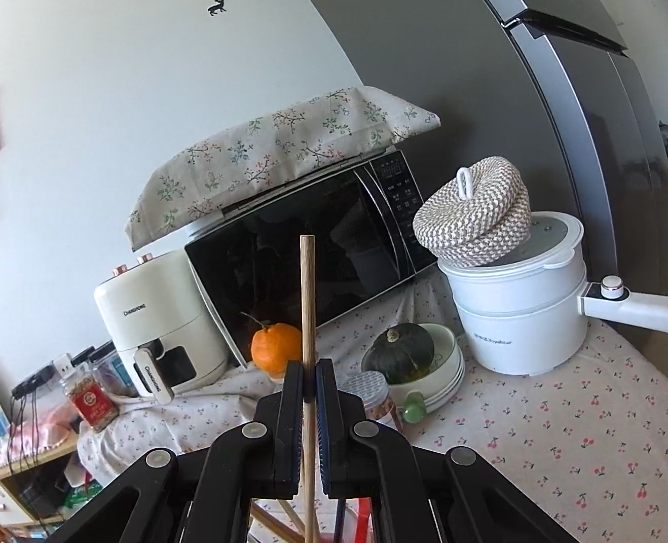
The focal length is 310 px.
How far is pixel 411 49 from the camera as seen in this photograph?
58.7cm

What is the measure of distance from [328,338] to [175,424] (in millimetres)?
361

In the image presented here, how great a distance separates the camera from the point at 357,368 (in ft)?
1.99

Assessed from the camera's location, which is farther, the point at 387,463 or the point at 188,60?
the point at 188,60

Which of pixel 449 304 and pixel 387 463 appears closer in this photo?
pixel 387 463

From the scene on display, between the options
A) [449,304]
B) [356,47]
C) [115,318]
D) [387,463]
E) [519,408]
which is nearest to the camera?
[387,463]

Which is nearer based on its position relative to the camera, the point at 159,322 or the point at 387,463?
the point at 387,463

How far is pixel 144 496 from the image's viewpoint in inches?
1.66

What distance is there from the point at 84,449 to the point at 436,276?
0.93 m

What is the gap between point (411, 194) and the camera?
1.937 ft

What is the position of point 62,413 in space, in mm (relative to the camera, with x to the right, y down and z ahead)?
(-773, 400, 569)

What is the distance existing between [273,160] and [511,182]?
0.36m

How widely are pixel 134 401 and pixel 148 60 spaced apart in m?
0.96

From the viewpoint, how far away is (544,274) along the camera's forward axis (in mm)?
309

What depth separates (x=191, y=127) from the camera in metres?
0.75

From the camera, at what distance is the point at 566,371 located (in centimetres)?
34.0

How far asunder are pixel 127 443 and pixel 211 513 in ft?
2.26

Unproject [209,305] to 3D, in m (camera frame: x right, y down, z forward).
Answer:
(-0.221, 0.060, 0.523)

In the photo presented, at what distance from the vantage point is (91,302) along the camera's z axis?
28.21 inches

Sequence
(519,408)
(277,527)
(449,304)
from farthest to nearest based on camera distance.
(449,304) > (519,408) > (277,527)

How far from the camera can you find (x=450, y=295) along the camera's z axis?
0.69 meters

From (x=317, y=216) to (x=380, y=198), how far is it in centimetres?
12.5

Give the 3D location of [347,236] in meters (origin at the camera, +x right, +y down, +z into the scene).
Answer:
(0.025, -0.064, 0.572)
